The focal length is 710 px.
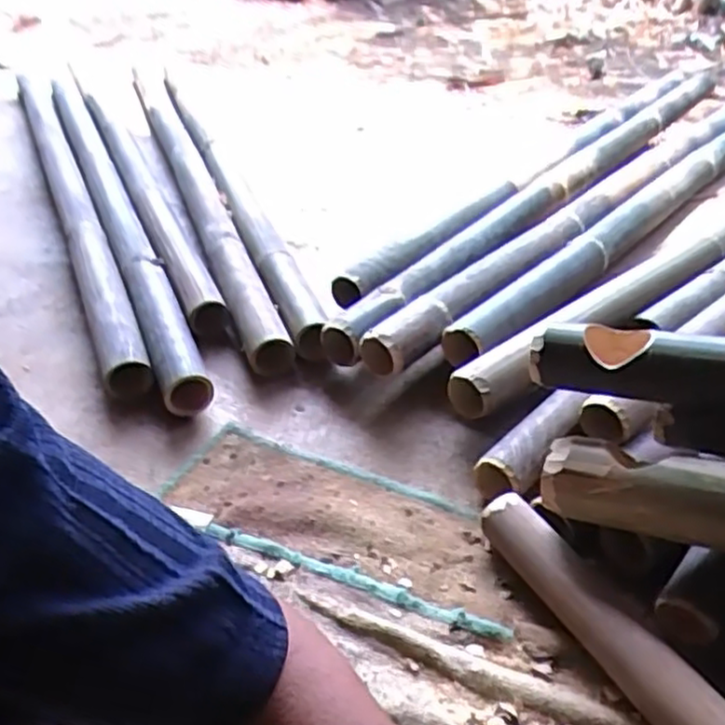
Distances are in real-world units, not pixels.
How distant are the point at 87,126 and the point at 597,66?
190.5cm

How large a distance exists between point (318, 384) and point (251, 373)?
3.45 inches

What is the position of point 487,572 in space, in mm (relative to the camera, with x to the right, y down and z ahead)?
(120, 201, 677)

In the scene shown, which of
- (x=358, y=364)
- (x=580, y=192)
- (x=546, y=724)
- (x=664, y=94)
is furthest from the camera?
(x=664, y=94)

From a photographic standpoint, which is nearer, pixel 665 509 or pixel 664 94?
pixel 665 509

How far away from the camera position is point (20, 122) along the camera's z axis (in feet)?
5.241

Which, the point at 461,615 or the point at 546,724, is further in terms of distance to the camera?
the point at 461,615

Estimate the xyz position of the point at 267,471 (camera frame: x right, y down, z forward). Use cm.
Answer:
(-10.5, 12.1, 79.0)

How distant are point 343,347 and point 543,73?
174.2cm

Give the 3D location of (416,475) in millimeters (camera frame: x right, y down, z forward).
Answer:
(59, 125, 781)

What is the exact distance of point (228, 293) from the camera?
100.1 centimetres

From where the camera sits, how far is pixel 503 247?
1029mm

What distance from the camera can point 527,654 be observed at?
602 millimetres

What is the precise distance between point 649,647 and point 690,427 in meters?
0.206

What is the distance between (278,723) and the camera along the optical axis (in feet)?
0.829

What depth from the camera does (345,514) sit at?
0.735m

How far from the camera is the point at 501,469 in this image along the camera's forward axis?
72.1 cm

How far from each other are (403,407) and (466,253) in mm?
282

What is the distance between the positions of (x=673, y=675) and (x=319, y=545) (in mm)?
332

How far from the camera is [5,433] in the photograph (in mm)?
211

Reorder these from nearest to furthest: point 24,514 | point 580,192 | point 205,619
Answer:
1. point 24,514
2. point 205,619
3. point 580,192

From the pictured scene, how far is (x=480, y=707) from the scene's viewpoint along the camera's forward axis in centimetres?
56.9

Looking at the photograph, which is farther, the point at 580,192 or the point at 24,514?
the point at 580,192
